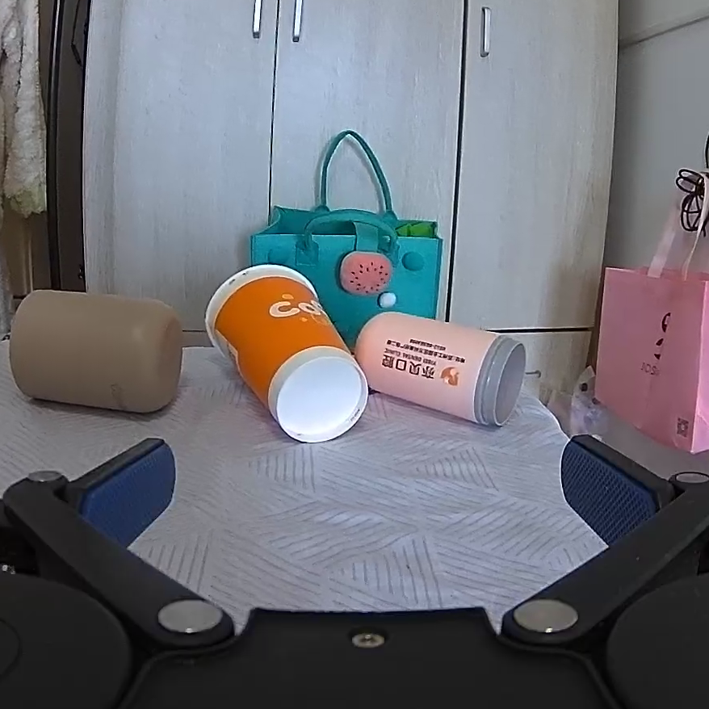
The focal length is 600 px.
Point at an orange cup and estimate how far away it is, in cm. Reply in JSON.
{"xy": [266, 321], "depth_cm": 38.9}
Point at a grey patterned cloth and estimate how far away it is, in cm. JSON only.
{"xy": [423, 507], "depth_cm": 30.0}
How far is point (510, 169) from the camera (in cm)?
114.2
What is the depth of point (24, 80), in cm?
88.5
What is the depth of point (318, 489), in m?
0.310
